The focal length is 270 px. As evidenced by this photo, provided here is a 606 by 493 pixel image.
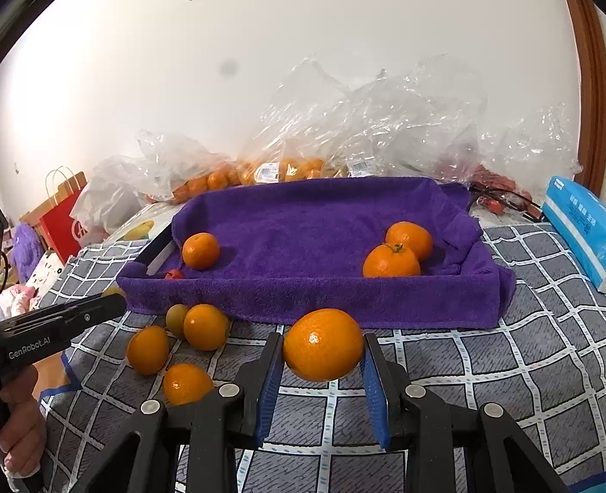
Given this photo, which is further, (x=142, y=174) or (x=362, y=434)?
(x=142, y=174)

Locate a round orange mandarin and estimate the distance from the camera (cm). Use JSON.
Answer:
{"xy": [321, 344], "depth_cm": 9.8}

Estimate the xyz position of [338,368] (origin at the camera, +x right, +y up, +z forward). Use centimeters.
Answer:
(1.4, -4.8, 9.7)

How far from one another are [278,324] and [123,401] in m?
0.14

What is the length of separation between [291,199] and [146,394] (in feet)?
0.94

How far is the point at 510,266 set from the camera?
0.20m

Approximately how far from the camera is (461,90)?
225 mm

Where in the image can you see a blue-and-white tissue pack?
(592, 234)

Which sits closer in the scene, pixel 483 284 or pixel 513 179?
pixel 483 284

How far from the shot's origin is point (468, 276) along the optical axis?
5.87 inches

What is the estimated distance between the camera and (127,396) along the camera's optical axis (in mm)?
141

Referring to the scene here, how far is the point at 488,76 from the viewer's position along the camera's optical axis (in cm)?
32.1

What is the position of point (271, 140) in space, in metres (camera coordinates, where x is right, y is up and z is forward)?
(-0.057, 0.189, 0.444)

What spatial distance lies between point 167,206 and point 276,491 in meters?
0.52

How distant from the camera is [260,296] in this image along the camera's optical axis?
180 mm

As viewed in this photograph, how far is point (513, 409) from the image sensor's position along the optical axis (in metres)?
0.09

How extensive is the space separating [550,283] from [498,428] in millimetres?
207

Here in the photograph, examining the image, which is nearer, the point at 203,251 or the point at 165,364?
the point at 165,364

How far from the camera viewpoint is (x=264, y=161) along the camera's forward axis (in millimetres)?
461
